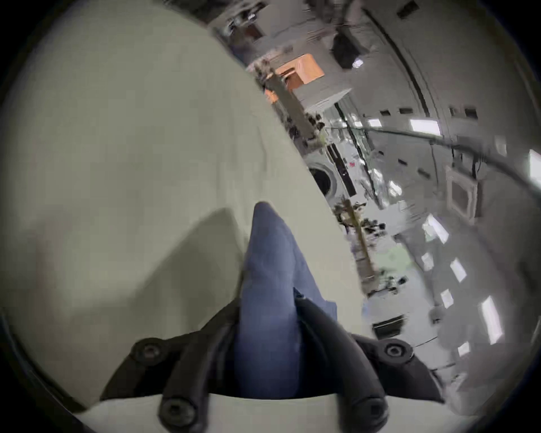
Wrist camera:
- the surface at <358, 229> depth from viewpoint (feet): 5.3
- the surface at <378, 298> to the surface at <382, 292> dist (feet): 0.7
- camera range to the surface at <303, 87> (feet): 14.8
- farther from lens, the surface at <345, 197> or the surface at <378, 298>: surface at <378, 298>
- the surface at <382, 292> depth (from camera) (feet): 11.3
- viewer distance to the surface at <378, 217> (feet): 19.4
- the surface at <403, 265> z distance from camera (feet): 12.0
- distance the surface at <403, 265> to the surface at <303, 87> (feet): 22.7
